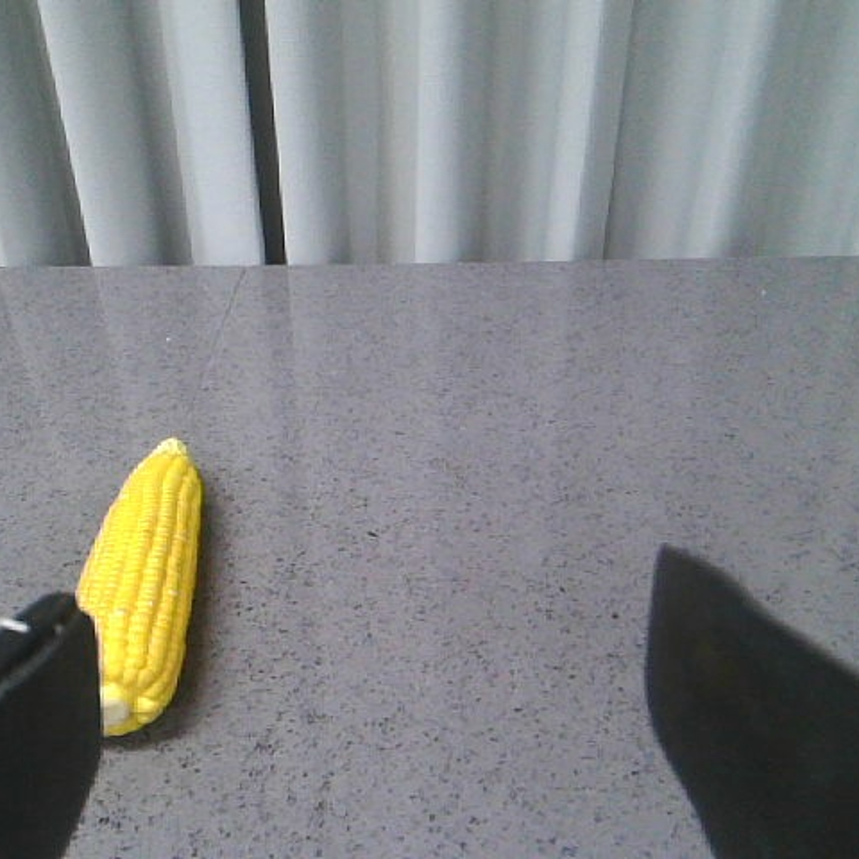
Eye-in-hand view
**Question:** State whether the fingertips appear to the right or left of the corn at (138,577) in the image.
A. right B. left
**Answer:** A

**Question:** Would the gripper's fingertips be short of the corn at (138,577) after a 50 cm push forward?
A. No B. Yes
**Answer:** A

